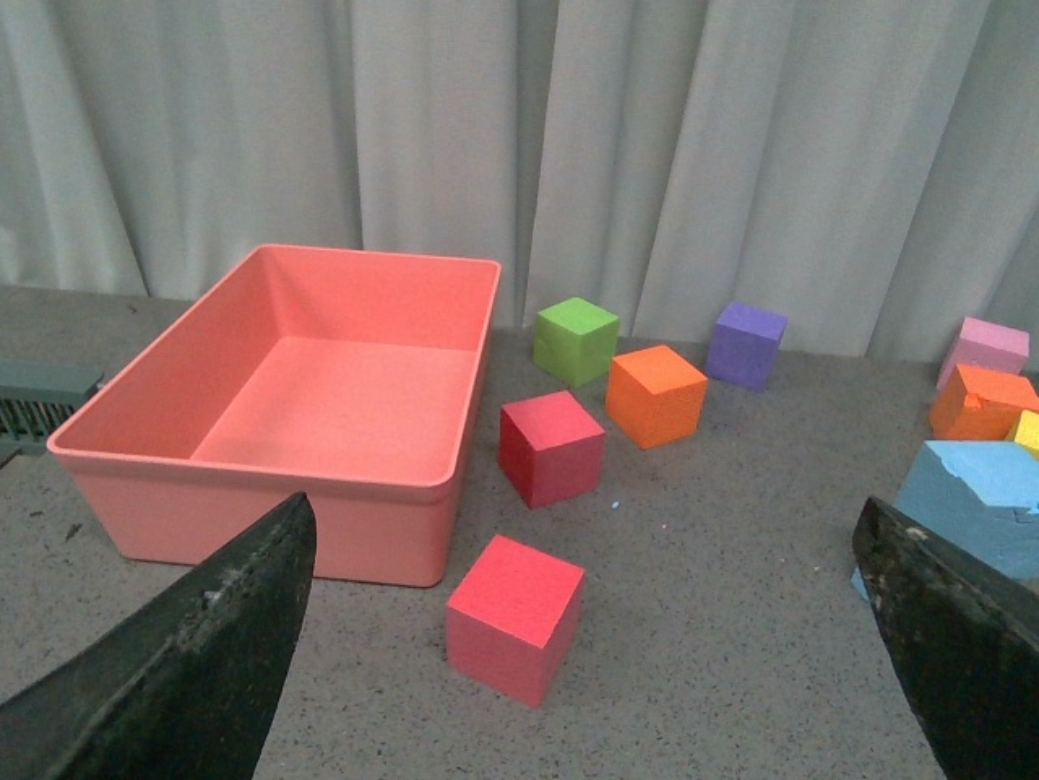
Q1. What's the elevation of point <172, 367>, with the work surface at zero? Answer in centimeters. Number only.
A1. 8.1

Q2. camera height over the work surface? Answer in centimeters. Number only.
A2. 34.5

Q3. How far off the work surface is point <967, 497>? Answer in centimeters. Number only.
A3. 11.2

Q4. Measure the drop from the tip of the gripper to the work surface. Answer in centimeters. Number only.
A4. 27.4

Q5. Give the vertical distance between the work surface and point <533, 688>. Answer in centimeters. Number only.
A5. 2.0

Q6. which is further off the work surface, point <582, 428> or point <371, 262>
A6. point <371, 262>

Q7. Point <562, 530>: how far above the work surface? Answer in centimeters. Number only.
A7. 0.0

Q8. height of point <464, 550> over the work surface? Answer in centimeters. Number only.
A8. 0.0

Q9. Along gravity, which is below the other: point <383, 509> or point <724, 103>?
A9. point <383, 509>

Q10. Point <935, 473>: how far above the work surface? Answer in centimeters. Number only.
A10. 11.0

